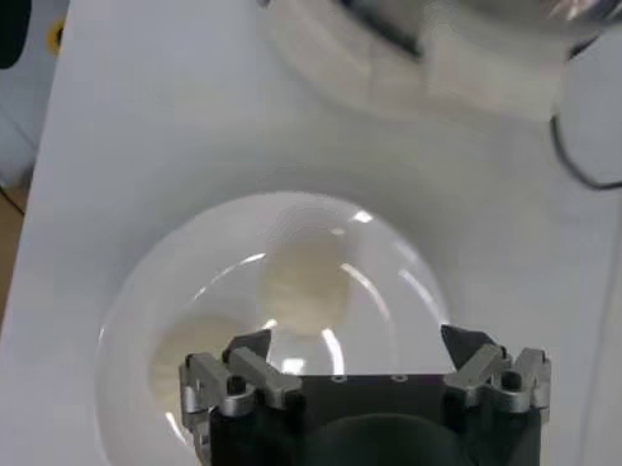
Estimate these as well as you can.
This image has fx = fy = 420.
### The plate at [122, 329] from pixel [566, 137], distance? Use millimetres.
492

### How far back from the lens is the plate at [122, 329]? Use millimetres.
342

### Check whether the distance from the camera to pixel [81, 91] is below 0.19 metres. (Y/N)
N

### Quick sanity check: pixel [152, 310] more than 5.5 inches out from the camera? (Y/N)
Y

